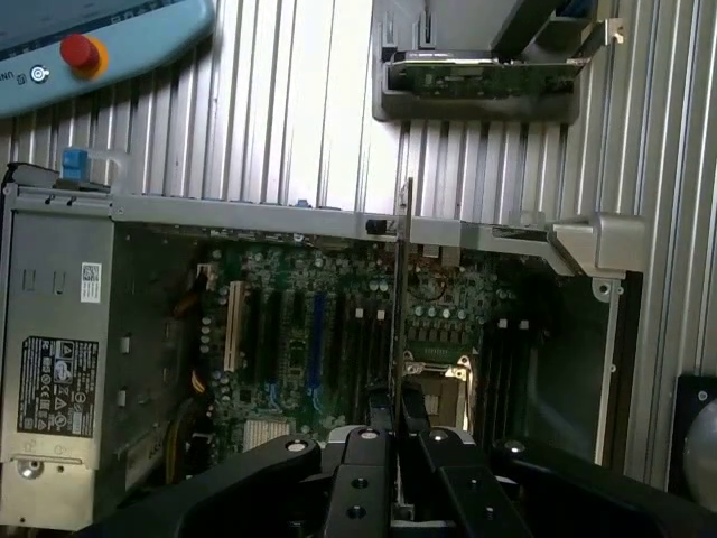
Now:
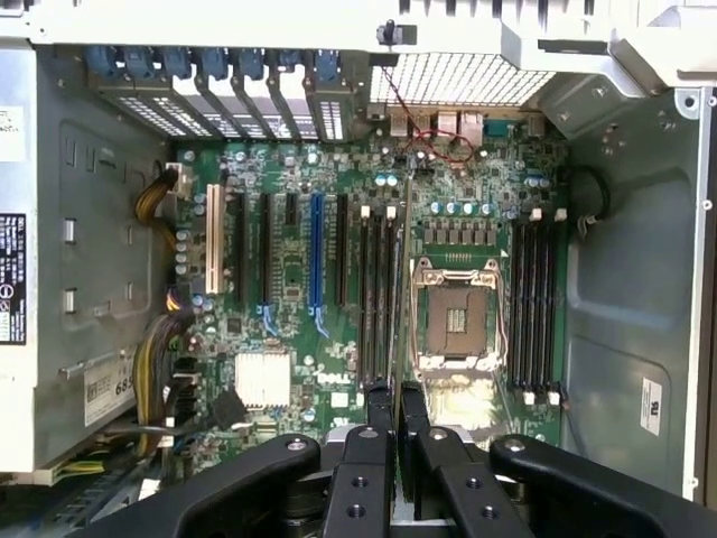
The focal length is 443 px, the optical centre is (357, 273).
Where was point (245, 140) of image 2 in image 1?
[264, 244]
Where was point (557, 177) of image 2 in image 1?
[523, 290]
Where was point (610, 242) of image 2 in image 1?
[557, 359]
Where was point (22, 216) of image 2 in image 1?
[96, 343]
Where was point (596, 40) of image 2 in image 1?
[538, 230]
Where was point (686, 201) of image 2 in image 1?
[600, 354]
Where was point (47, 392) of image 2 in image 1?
[104, 471]
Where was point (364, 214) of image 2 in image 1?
[358, 315]
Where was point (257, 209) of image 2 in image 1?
[270, 301]
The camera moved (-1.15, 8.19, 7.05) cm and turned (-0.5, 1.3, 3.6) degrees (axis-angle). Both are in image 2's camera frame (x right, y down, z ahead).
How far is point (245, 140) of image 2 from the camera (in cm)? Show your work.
Match in image 1: (264, 244)
Lens distortion: small
With the camera's turn undone = (264, 244) rotated by (0.5, -1.3, -3.6) degrees = (252, 246)
Disparity in y = 246 − 140 = 106 px
Pixels from centre = 246 − 273 = -27 px
Depth = (focal length × move down − pixels from centre × move ahead) / disparity = (443 × 8.19 − (-27) × 7.05) / 106 = (3628.17 − (-190.35)) / 106 = 3818.52 / 106 = 36.0 cm
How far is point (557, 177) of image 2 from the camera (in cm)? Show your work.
Match in image 1: (523, 290)
Lens distortion: small
With the camera's turn undone = (523, 290) rotated by (0.5, -1.3, -3.6) degrees = (512, 276)
Disparity in y = 276 − 177 = 99 px
Pixels from centre = 276 − 273 = 3 px
Depth = (focal length × move down − pixels from centre × move ahead) / disparity = (443 × 8.19 − 3 × 7.05) / 99 = (3628.17 − 21.15) / 99 = 3607.02 / 99 = 36.4 cm
